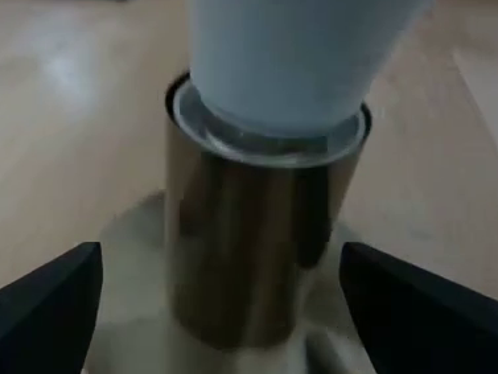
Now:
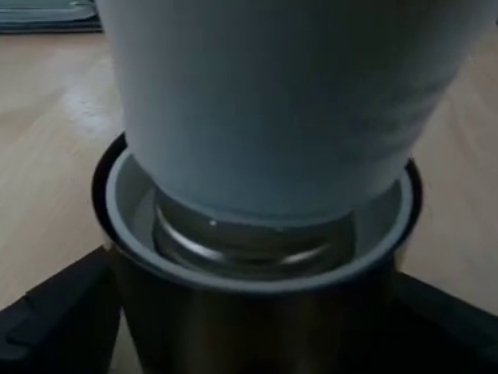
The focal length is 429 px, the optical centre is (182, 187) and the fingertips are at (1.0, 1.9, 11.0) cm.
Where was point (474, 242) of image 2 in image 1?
[396, 203]
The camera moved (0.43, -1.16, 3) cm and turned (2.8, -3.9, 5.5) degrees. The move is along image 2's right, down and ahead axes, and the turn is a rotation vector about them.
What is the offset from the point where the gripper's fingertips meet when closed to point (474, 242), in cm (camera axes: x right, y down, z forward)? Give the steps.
In image 1: (396, 203)
Lens distortion: small
With the camera's turn undone = (396, 203) rotated by (-2.8, 3.9, -5.5) degrees = (436, 202)
Disparity in y = 202 - 242 = -40 px
Pixels from centre = 202 - 187 = 15 px
Depth = (focal length * move down - pixels from centre * move ahead) / disparity = (429 * (-1.16) - 15 * 3) / (-40) = (-497.64 - 45) / (-40) = -542.64 / (-40) = 13.6 cm
Right of the camera: about 9.4 cm
Down from the camera: about 1.8 cm
Offset = (right, down, depth) - fingertips = (9.4, 1.8, 13.6) - (1.0, 1.9, 11.0) = (8.4, -0.1, 2.6) cm
Would closing now pinch that exact spot? no
